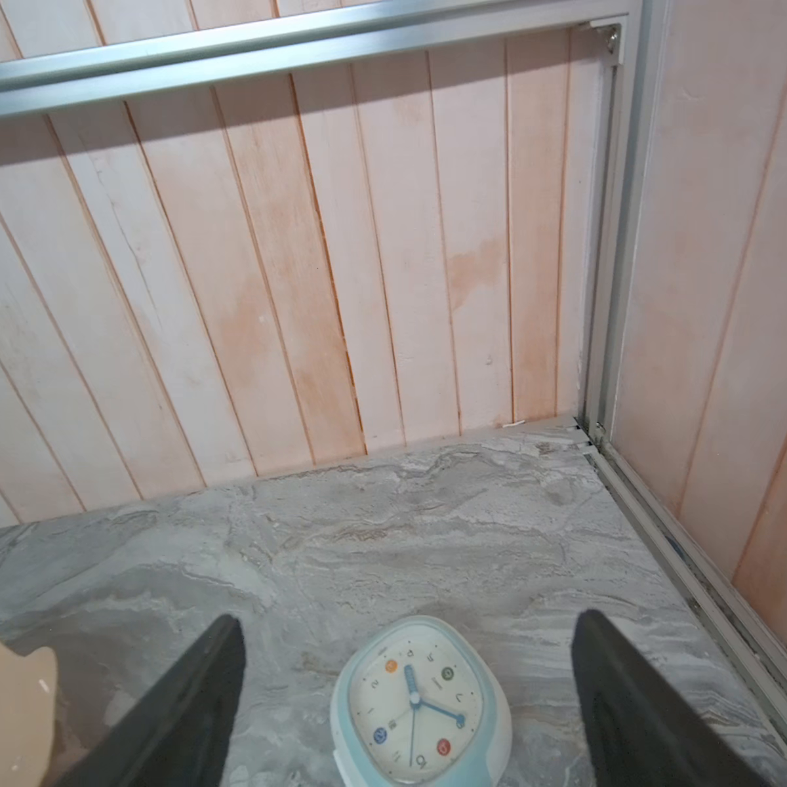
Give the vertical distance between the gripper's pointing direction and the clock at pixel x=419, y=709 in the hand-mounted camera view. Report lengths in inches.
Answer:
7.6 in down
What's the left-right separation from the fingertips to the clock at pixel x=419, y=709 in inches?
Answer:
0.2 in to the right
